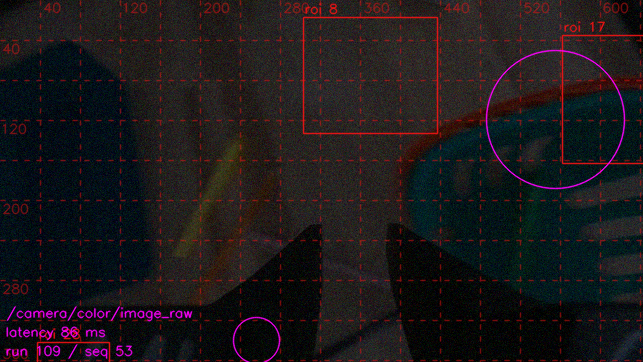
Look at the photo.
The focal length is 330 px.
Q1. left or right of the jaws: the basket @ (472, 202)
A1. right

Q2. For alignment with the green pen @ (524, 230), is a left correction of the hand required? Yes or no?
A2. no

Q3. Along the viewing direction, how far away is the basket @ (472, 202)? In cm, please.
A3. about 27.2 cm

